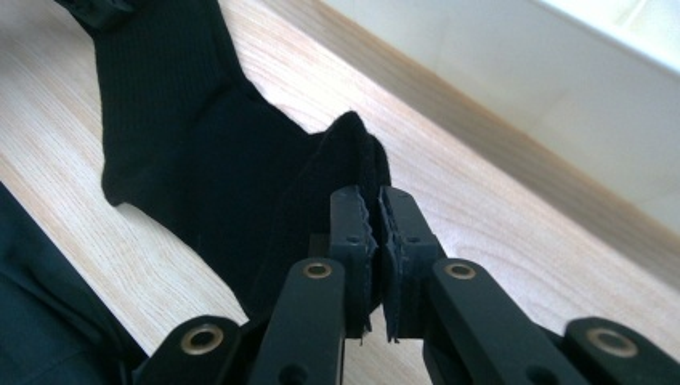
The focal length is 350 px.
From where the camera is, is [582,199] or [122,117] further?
[122,117]

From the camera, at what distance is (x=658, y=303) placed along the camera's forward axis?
0.154 meters

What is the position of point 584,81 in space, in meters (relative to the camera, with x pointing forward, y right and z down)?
(0.127, 0.090, -0.041)

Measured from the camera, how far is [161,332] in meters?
0.165

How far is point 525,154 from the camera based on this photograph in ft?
0.588

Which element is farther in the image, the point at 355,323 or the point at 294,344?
the point at 355,323

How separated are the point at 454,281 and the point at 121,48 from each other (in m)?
0.239

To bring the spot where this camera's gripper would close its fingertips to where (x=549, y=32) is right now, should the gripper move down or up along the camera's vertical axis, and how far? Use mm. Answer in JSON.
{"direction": "up", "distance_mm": 63}

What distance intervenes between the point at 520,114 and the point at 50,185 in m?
0.252

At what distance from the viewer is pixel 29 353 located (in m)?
0.237

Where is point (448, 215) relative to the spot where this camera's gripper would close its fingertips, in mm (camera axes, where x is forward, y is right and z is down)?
(60, 45, 5)

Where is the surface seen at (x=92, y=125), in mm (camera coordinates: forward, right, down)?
(203, -145, -39)

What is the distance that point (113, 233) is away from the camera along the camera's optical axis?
0.595ft

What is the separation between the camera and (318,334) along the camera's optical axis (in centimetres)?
5.3

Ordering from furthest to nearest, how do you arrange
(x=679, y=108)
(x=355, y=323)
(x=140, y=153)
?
(x=140, y=153) → (x=679, y=108) → (x=355, y=323)

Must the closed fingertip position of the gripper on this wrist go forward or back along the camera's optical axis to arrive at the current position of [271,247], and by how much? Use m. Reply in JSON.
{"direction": "forward", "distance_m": 0.046}

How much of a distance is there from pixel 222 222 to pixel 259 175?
0.030 metres

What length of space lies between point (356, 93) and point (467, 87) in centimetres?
5.9

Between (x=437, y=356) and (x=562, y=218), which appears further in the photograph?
(x=562, y=218)

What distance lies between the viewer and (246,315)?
0.164 m

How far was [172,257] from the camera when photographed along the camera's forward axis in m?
0.176

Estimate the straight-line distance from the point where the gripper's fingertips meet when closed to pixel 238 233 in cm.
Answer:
8.4

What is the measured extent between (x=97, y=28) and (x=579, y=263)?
0.295 m

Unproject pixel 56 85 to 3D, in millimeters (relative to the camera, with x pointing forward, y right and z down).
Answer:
(213, -174, -66)

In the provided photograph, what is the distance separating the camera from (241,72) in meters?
0.204

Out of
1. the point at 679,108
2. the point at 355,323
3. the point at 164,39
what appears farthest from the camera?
the point at 164,39

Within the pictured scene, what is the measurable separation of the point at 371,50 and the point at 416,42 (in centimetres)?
3.3
